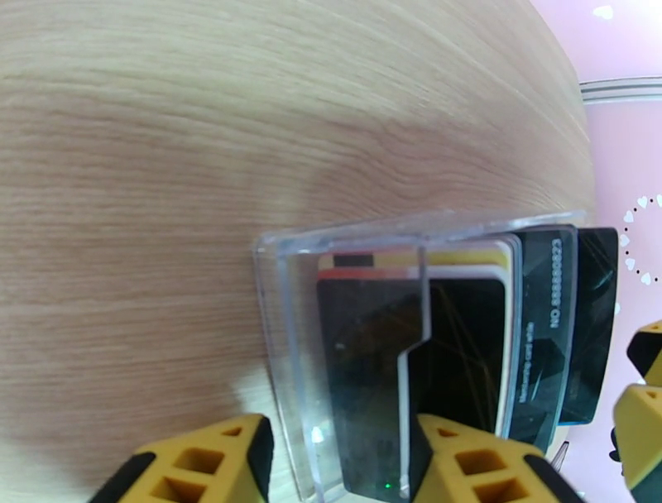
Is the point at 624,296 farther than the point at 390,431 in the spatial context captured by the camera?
Yes

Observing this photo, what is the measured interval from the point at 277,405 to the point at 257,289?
39mm

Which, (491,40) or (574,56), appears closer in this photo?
(491,40)

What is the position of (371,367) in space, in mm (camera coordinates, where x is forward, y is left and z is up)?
(87, -10, -28)

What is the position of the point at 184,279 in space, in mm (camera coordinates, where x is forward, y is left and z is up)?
(85, 39, -5)

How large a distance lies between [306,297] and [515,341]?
0.201ft

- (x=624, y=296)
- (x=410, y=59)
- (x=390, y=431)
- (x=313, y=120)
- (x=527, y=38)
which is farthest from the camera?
(x=624, y=296)

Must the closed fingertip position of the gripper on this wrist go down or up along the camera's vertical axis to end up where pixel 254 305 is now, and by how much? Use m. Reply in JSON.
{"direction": "up", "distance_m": 0.035}

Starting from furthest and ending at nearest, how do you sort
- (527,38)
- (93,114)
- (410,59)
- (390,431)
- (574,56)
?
1. (574,56)
2. (527,38)
3. (410,59)
4. (390,431)
5. (93,114)

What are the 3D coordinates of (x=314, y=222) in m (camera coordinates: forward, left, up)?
(0.109, 0.006, 0.011)

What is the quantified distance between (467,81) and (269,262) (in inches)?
6.08

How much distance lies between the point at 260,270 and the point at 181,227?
1.03 inches

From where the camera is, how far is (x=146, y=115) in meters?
0.075

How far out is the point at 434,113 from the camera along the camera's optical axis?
14.7cm

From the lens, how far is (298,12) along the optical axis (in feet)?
0.326

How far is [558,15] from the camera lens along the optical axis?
0.981ft

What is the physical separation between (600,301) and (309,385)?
0.114 meters

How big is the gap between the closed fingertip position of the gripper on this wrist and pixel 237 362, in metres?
0.036

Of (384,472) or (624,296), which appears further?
(624,296)

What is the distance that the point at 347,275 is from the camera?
0.091 m

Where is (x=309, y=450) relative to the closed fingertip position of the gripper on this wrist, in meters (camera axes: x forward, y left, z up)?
(0.020, 0.011, -0.020)

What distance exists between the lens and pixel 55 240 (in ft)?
0.205

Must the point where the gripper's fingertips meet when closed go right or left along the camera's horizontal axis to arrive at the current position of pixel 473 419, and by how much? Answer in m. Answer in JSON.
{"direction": "right", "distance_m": 0.036}

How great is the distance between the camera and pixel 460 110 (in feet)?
0.527

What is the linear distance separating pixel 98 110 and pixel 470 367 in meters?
0.116

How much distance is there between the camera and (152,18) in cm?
7.0

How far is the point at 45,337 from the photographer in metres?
0.061
